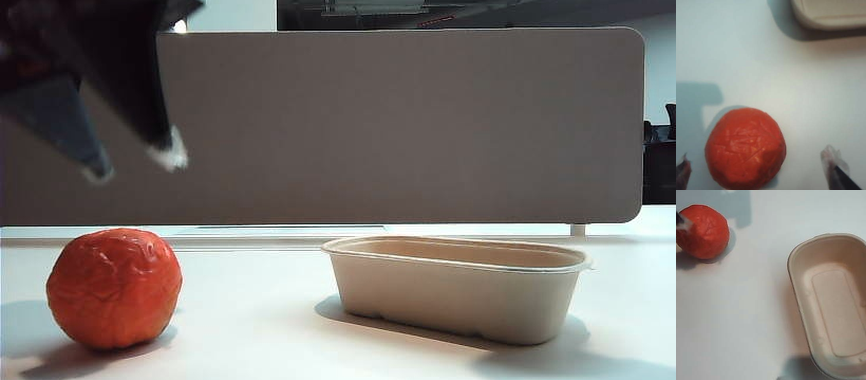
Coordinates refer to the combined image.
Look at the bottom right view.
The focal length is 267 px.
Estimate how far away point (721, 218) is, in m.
0.375
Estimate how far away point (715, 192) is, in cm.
46.8
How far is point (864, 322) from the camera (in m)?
0.360
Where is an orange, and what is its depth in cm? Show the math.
Location: (702, 231)
Opposite edges: (691, 255), (712, 208)
Size in pixels = √((712 - 691)² + (255 - 208)²) = 51 px
Real size ≈ 7.2 cm
Depth = focal length · real size / size in pixels = 267 · 7.2 / 51 = 37.7 cm
